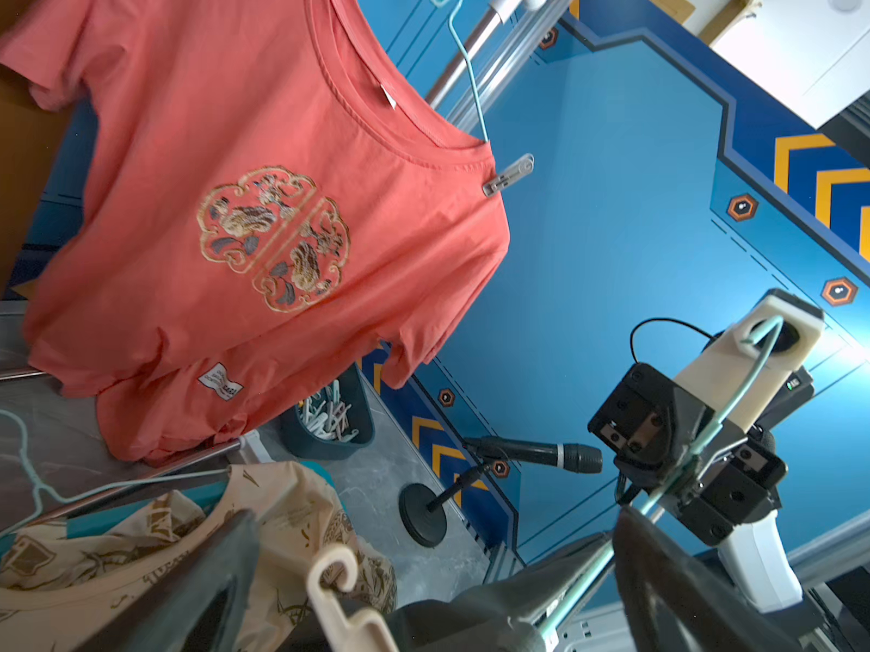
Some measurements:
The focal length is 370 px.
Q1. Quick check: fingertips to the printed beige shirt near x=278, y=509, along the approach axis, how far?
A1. 23 cm forward.

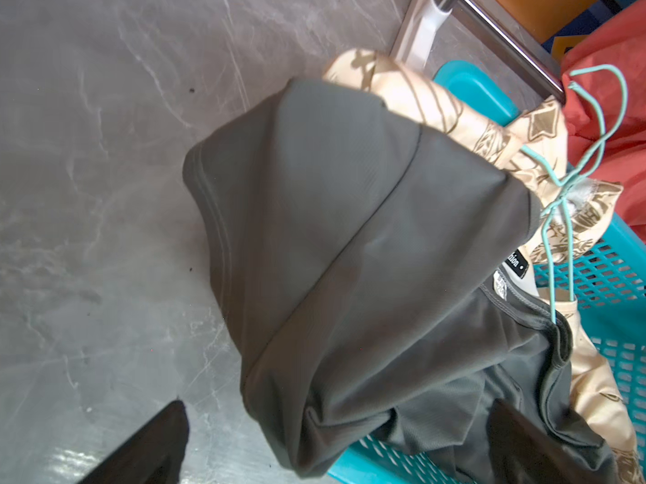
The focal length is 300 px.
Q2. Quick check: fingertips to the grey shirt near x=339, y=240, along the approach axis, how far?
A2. 6 cm forward.

